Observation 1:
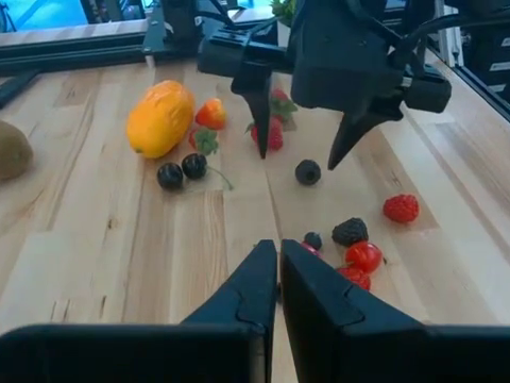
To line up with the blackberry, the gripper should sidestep right.
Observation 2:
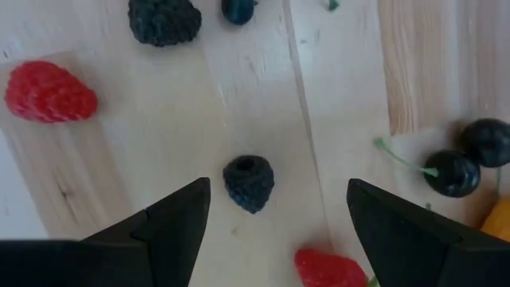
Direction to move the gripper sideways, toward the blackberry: left.
